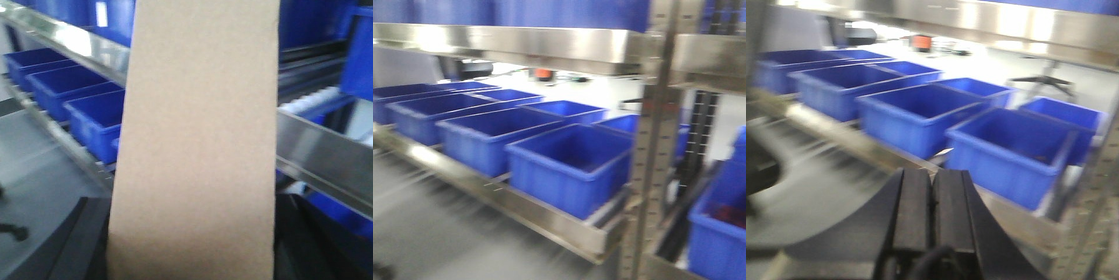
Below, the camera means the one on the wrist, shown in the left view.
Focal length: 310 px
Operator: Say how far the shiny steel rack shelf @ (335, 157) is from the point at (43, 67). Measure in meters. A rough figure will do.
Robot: Just about 1.72 m.
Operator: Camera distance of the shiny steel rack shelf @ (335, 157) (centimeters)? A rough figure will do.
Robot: The shiny steel rack shelf @ (335, 157) sits about 46 cm away.
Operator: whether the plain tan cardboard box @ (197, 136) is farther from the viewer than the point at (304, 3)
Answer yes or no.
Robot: no
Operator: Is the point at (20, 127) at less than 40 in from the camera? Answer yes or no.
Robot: no
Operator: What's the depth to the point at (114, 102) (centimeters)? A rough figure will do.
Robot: 149 cm, roughly.
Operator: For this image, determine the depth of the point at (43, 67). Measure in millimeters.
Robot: It's 1756 mm away.
